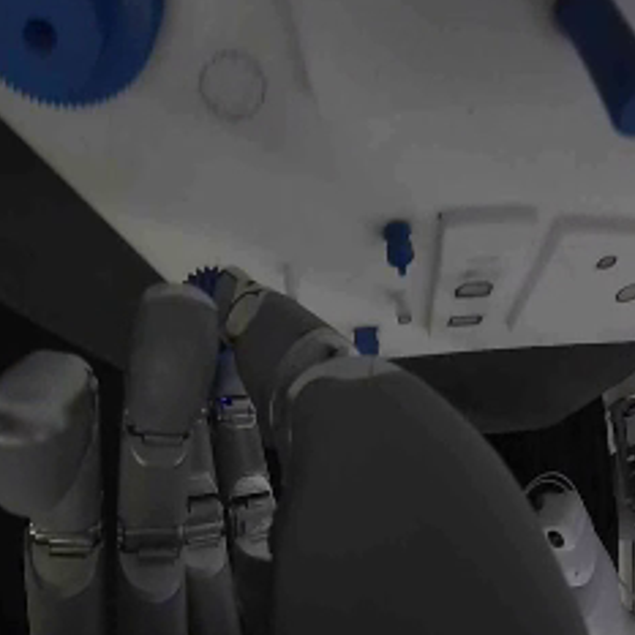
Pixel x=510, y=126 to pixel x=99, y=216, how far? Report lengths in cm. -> It comes to 19.2 centimetres.
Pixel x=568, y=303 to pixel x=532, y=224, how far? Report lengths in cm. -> 9.9 centimetres or so.
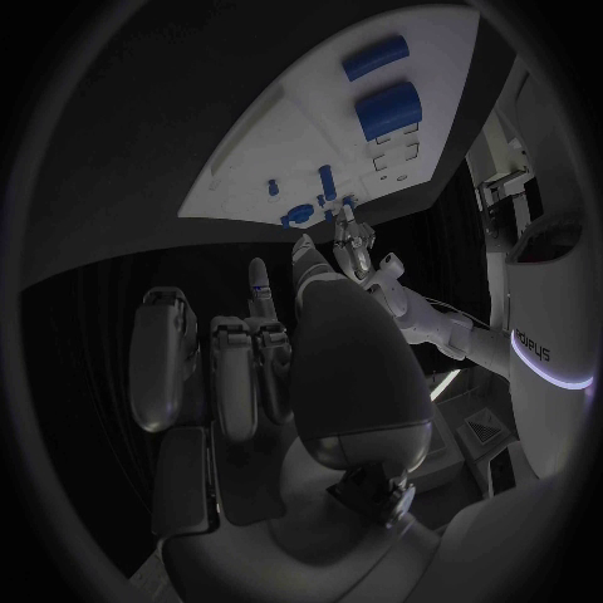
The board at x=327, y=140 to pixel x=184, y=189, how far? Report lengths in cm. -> It comes to 18.9 centimetres.
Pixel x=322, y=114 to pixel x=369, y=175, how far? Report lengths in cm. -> 17.4 centimetres or so.
